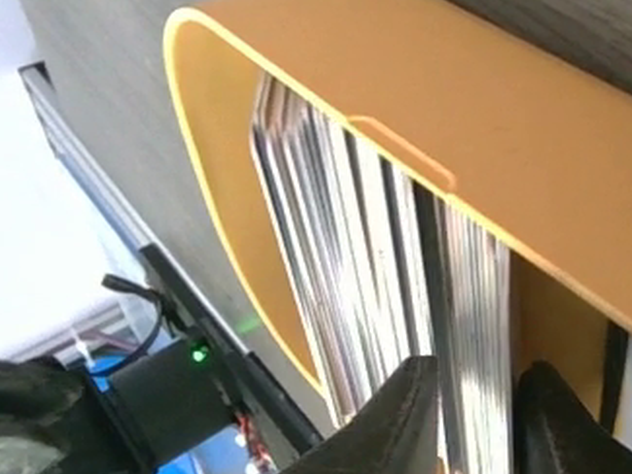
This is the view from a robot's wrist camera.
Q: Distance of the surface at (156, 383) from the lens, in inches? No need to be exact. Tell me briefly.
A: Measured from the camera, the surface at (156, 383) is 20 inches away.
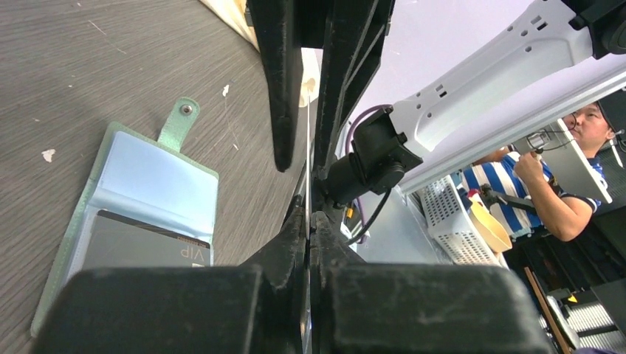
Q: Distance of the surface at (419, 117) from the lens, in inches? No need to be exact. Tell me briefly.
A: Measured from the camera, the surface at (419, 117) is 15 inches away.
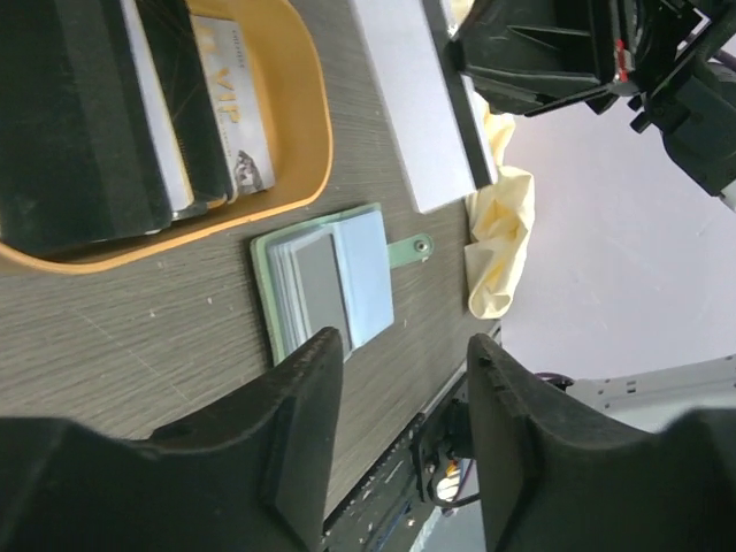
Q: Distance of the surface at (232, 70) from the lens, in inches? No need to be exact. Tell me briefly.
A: Measured from the camera, the surface at (232, 70) is 10 inches away.
